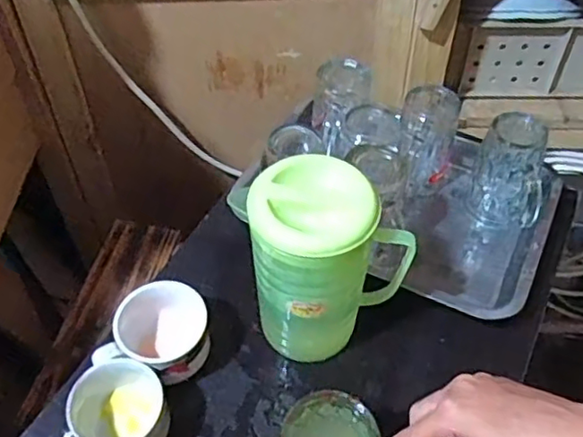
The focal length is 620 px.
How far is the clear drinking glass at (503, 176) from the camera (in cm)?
71.8
